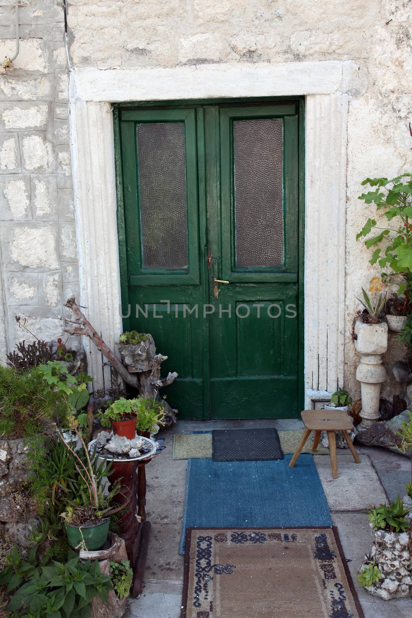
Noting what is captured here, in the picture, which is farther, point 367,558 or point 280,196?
point 280,196

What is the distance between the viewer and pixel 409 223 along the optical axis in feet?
15.0

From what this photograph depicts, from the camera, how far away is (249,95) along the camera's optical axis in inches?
180

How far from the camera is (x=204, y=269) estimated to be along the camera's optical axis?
5.00m

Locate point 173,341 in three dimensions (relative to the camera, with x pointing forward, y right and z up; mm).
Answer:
(5129, -288, -283)

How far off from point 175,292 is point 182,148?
47.3 inches

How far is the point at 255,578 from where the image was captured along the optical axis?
3180 millimetres

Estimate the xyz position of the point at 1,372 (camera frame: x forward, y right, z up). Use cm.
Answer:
(332, -116, -36)

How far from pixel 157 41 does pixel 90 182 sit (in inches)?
47.4

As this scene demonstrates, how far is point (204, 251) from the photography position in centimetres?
498

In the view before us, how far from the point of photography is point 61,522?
9.96ft

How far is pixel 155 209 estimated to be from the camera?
4.96 metres

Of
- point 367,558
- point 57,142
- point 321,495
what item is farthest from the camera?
point 57,142

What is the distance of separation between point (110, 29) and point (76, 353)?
8.46ft

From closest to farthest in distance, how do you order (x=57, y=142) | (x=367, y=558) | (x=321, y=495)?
(x=367, y=558) → (x=321, y=495) → (x=57, y=142)

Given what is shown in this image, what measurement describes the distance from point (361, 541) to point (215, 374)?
2064 millimetres

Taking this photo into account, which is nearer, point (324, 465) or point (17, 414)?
point (17, 414)

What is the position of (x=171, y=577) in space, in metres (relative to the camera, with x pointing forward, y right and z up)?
(3.25, -0.19, -1.49)

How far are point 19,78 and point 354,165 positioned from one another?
2.74 m

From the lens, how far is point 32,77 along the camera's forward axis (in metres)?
4.62

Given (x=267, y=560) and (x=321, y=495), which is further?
(x=321, y=495)

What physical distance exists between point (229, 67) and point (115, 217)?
1.48 metres

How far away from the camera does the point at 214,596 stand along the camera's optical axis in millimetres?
3066
